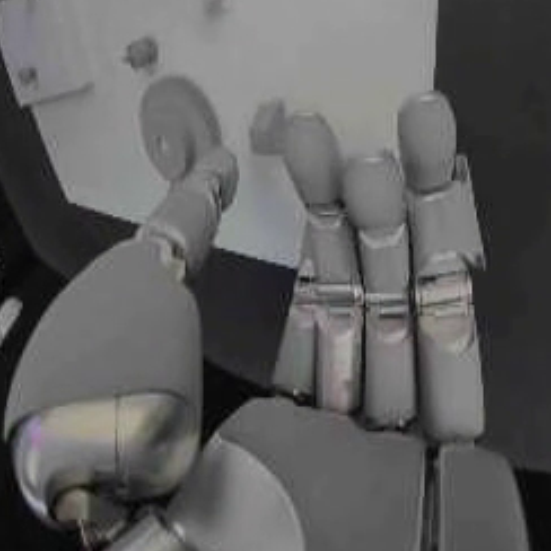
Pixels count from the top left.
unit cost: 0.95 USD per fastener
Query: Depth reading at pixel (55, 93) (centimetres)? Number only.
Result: 19.9
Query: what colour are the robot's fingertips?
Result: Grey
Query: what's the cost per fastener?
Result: 0.95 USD
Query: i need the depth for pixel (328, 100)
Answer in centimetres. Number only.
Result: 13.4
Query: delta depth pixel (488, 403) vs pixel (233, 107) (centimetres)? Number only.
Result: 4.8
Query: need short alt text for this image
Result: Robotic hand reaching over a pale surface
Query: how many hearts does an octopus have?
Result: An octopus has three hearts.
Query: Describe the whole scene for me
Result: A grey robotic hand with jointed fingers and a thumb reaches over a pale, flat surface. A rounded disc-like object sits near the thumb tip, with a few small blurry objects further back. The surroundings are dark.
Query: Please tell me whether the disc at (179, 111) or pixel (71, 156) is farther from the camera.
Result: pixel (71, 156)
